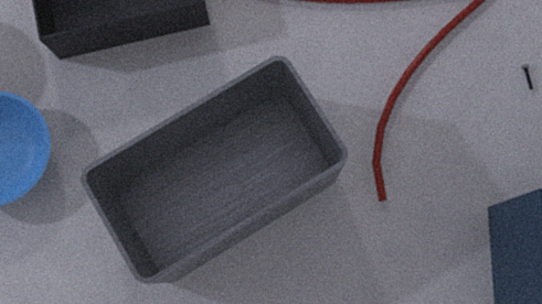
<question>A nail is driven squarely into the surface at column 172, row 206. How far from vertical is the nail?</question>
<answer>~0 degrees</answer>
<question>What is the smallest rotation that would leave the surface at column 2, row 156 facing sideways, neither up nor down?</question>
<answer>~90 degrees</answer>
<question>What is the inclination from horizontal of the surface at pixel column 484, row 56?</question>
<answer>~0 degrees</answer>
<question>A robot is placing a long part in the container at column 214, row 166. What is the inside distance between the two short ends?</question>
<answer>~0.132 m</answer>
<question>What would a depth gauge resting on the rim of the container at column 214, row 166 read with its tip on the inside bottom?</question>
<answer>~0.076 m</answer>
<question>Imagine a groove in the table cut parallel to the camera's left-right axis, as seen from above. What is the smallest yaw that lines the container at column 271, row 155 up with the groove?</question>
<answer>~32 degrees</answer>
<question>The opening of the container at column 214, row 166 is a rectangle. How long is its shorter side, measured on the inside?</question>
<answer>~0.070 m</answer>
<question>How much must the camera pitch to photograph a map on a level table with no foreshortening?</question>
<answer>~10 degrees</answer>
